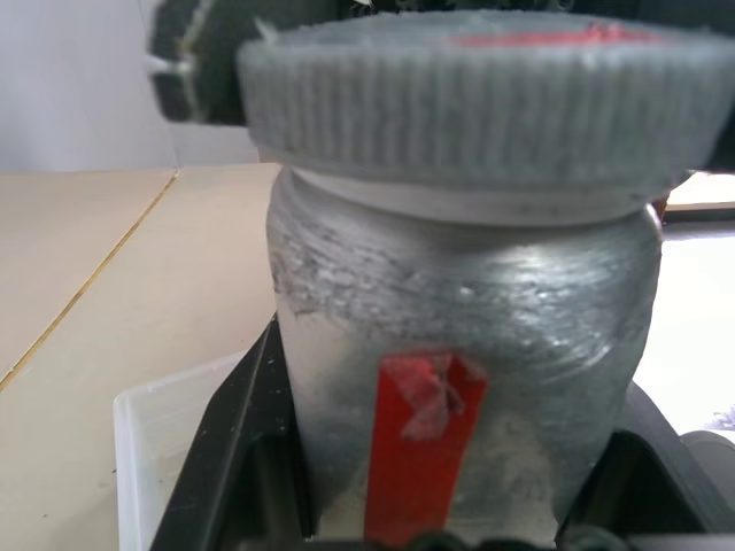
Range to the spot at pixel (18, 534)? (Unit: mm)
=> 205
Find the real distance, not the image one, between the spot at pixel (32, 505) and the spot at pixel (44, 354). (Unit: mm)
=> 126
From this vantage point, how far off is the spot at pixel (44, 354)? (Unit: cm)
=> 31.0
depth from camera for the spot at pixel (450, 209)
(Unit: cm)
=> 5.2
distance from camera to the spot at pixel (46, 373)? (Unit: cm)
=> 29.4
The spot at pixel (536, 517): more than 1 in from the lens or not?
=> Yep.
